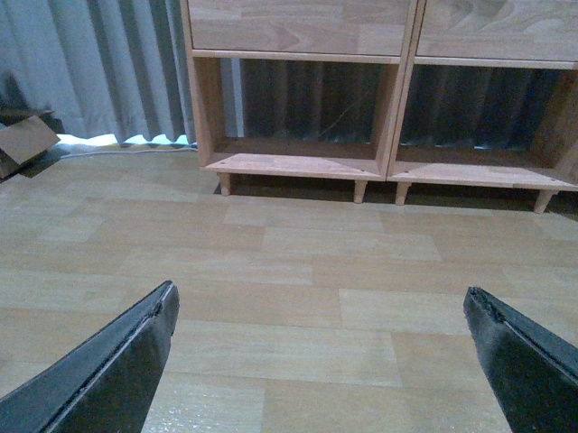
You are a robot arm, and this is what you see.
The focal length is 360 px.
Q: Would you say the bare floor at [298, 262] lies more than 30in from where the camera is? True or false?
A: True
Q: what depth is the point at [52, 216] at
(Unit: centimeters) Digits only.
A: 108.5
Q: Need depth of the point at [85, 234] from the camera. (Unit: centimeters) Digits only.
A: 101.5
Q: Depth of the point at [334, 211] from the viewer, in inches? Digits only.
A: 45.8
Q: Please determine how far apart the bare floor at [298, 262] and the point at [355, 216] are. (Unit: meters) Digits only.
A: 0.295
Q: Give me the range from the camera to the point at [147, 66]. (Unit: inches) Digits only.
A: 55.1
